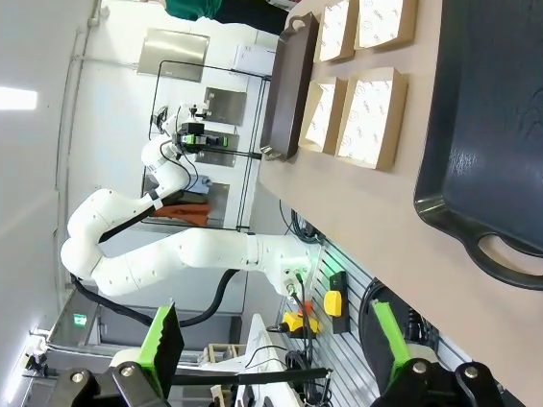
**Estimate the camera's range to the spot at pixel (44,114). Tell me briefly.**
Its depth is about 292.9 centimetres.

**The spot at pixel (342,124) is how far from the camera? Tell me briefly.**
Around 56.8 centimetres.

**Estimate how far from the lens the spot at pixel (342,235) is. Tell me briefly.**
Close to 56.8 centimetres.

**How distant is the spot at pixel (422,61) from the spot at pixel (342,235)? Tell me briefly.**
That's roughly 30.2 centimetres.

